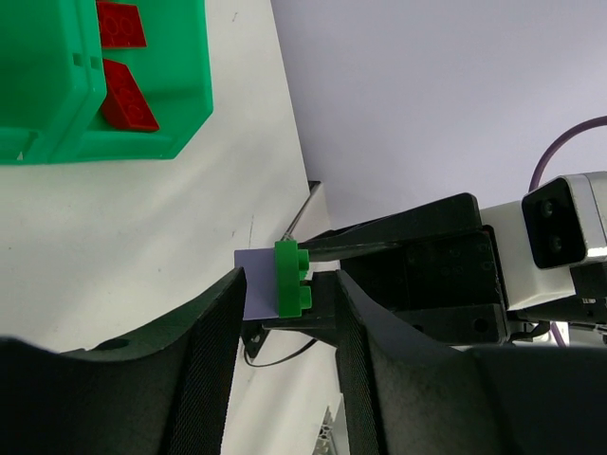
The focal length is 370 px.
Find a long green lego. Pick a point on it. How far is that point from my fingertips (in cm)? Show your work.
Where the fingertips would meet: at (287, 274), depth: about 14.9 cm
Long green lego: at (291, 260), depth: about 15.7 cm
Ahead = object depth - fingertip depth = 15.7 - 14.9 = 0.8 cm
Right of the fingertips: about 0.1 cm
Down from the fingertips: about -0.5 cm
Total distance = sqrt(ahead^2 + right^2 + down^2) = sqrt(0.8^2 + 0.1^2 + (-0.5)^2) = 0.9 cm
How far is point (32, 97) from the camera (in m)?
0.21
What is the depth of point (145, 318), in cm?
35.8
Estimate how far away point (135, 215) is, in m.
0.34
